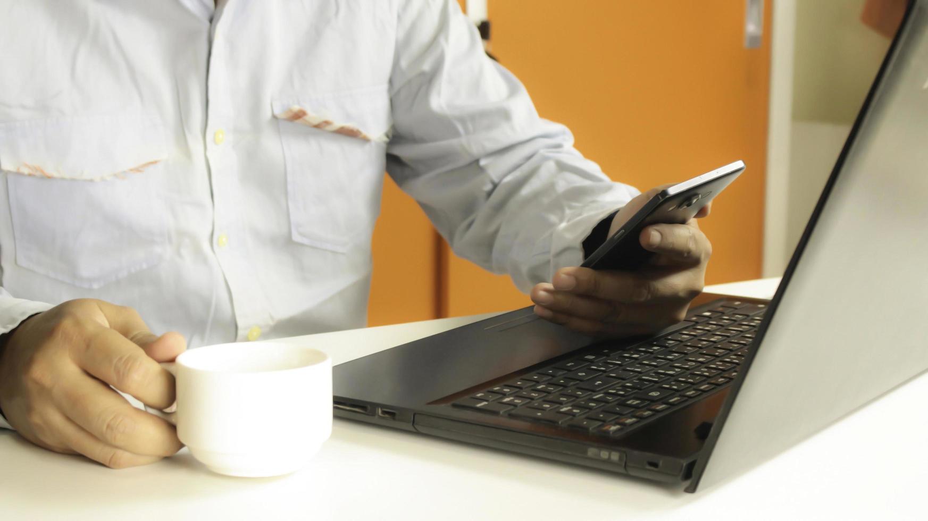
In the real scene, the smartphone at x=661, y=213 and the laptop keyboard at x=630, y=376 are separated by 0.163 m, point to point.
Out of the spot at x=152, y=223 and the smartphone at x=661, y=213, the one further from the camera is the spot at x=152, y=223.
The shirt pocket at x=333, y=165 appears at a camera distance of 1.272 m.
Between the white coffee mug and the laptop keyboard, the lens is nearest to the white coffee mug.
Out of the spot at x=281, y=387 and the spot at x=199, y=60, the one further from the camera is the spot at x=199, y=60.
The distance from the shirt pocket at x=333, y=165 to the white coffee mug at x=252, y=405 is 0.678 m.
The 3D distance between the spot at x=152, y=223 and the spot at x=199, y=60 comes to 0.150 m.
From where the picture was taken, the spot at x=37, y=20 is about 1.090 m away.
